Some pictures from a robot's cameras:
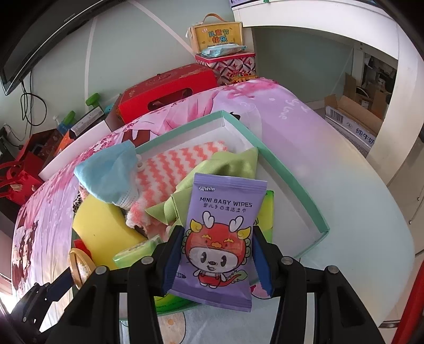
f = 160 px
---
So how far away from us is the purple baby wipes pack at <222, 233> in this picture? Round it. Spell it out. Eleven centimetres.
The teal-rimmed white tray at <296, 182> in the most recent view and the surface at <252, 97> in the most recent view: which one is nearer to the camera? The teal-rimmed white tray at <296, 182> in the most recent view.
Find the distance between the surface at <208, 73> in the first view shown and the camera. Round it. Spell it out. Forty-four centimetres.
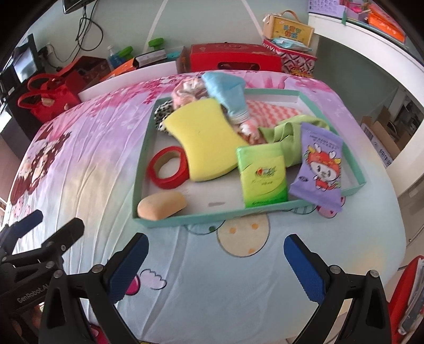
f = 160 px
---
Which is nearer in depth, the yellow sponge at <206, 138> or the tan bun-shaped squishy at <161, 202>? The tan bun-shaped squishy.
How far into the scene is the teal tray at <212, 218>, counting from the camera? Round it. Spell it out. Sixteen centimetres.
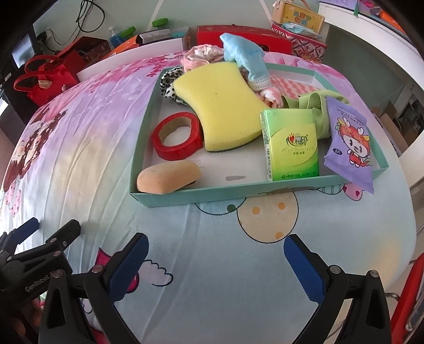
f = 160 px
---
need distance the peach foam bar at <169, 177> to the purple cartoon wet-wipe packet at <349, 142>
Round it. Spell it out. Sixteen centimetres.
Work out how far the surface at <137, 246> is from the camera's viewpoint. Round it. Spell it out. Nine centimetres.
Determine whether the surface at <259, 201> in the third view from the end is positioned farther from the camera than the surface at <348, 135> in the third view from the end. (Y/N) N.
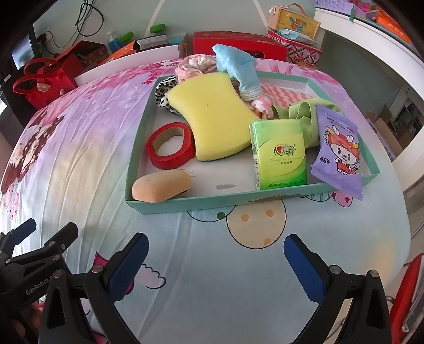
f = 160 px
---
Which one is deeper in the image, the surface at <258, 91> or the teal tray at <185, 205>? The surface at <258, 91>.
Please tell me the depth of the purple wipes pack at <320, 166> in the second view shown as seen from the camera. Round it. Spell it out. Fourteen centimetres.
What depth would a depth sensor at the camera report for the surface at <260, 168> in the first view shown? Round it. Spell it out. Twenty centimetres.
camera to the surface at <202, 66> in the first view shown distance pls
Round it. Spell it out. Forty-nine centimetres.
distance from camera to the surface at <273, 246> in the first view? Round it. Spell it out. Nine centimetres.
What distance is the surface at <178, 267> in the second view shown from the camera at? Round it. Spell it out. Fifteen centimetres.
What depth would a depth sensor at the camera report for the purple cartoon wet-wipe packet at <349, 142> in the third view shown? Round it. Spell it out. Eleven centimetres.
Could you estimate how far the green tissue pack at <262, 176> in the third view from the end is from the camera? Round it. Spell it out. Fifteen centimetres.
